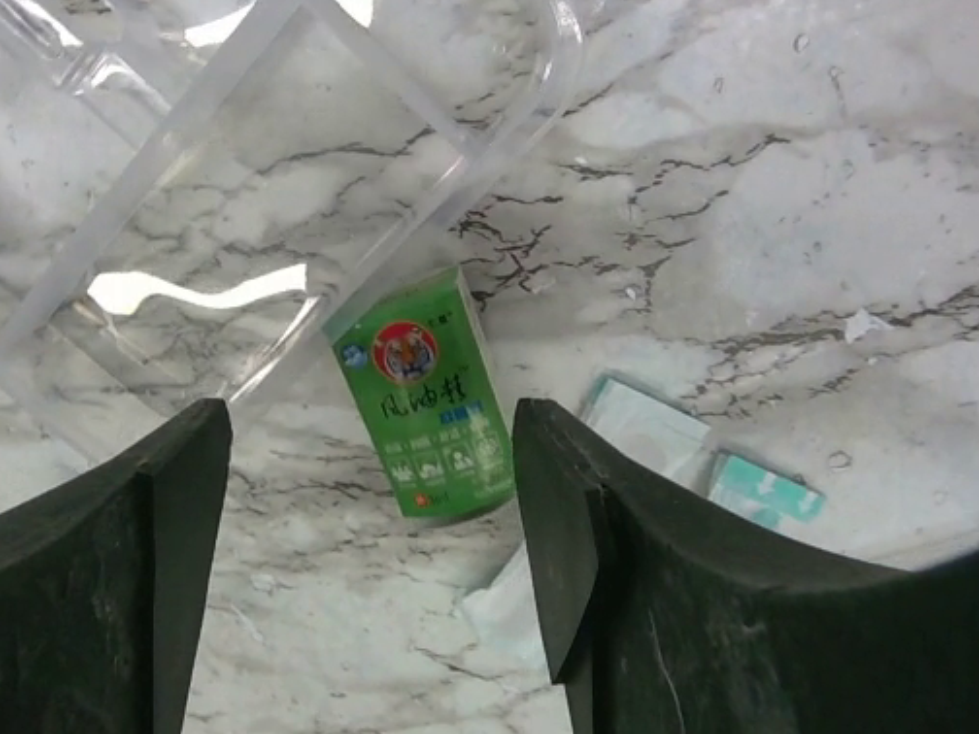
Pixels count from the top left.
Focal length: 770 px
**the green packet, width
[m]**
0.031

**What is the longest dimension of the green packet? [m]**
0.057

